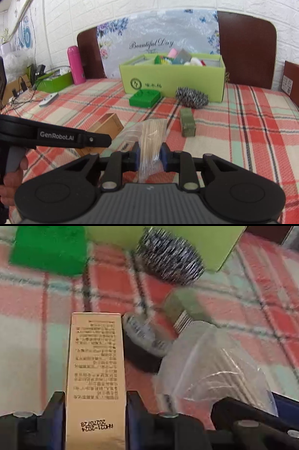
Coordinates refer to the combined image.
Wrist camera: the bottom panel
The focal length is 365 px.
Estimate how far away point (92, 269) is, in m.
0.314
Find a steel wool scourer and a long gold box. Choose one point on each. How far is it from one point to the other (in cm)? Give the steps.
Steel wool scourer: at (168, 259), depth ≈ 31.5 cm
Long gold box: at (95, 371), depth ≈ 14.0 cm
Difference across the image ≈ 9.5 cm
Depth difference = 31.5 − 14.0 = 17.5 cm
Total distance = √(difference across the image² + depth difference²) = √(9.5² + 17.5²) = 19.9 cm
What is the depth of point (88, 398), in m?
0.130
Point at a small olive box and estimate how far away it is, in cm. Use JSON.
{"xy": [187, 305], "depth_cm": 28.2}
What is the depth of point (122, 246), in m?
0.353
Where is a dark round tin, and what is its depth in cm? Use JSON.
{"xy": [143, 340], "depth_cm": 24.3}
